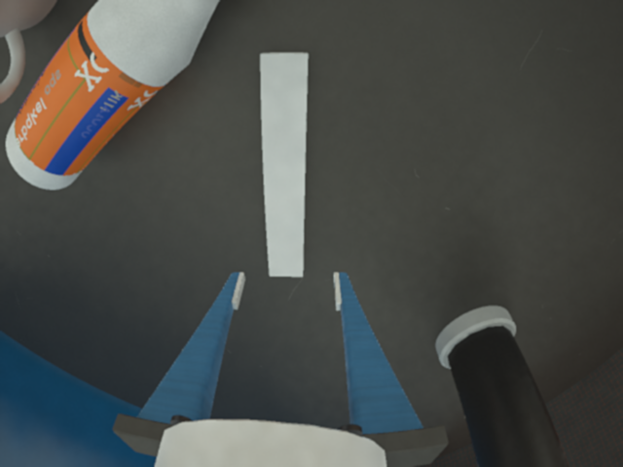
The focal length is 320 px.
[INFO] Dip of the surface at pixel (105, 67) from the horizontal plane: 15 degrees
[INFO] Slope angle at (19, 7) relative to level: 87 degrees
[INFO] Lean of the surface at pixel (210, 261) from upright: 90 degrees
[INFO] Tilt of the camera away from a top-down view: 35 degrees
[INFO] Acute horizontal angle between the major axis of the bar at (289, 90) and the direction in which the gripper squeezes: 88 degrees
